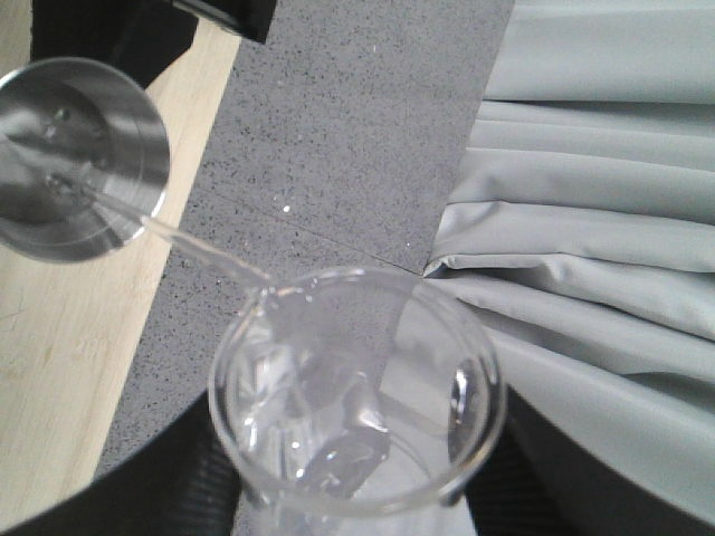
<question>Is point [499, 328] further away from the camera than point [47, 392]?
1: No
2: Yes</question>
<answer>2</answer>
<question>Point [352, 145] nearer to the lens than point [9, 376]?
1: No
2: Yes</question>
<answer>1</answer>
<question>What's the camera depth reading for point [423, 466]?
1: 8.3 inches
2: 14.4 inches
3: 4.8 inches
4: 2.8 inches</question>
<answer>3</answer>
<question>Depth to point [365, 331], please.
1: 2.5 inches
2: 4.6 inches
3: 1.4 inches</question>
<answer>2</answer>
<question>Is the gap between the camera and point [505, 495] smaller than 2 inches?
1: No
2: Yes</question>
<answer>1</answer>
